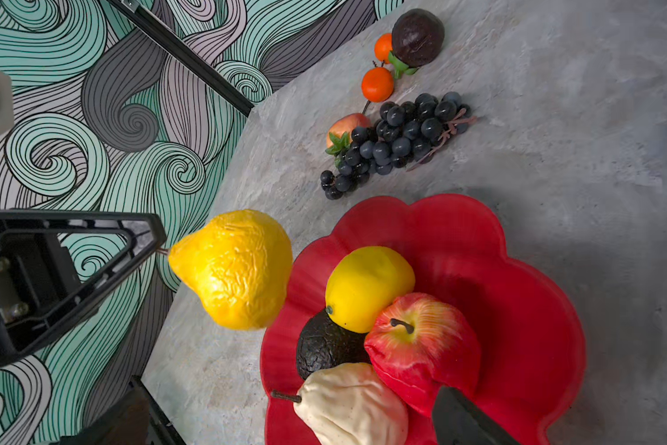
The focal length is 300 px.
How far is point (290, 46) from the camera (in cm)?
68.1
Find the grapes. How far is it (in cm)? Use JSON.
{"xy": [400, 135], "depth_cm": 31.3}
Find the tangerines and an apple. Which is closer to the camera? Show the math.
Tangerines: at (376, 84), depth: about 40.5 cm
Apple: at (423, 344), depth: about 18.4 cm
Depths: 18.4 < 40.5
Closer: apple
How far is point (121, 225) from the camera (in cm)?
14.9
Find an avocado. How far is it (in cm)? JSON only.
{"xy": [327, 349], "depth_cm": 25.9}
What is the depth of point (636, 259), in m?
0.181
